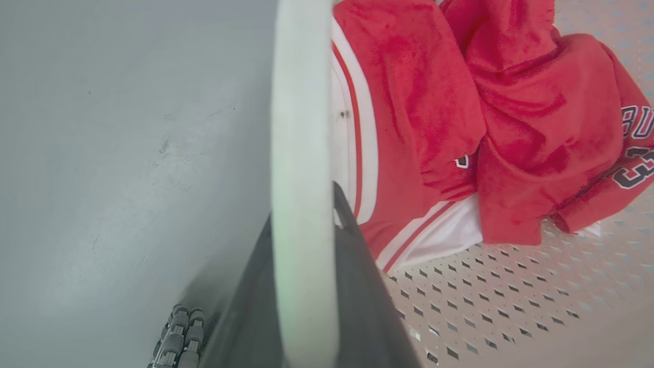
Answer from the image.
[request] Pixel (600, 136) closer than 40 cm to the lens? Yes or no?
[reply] Yes
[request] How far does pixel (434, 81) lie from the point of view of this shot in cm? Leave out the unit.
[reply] 19.2
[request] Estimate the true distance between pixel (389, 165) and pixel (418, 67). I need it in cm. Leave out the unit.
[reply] 6.7
